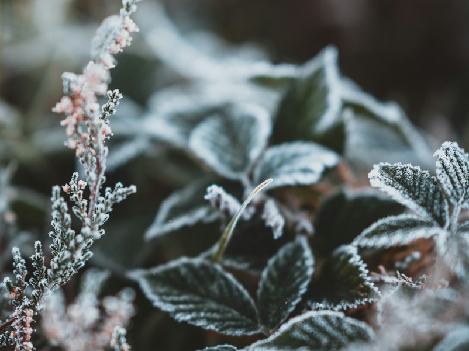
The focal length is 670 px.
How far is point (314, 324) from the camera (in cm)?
17.9
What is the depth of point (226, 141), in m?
0.23
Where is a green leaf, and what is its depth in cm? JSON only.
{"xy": [200, 295], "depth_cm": 20.8}
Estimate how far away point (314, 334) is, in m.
0.18
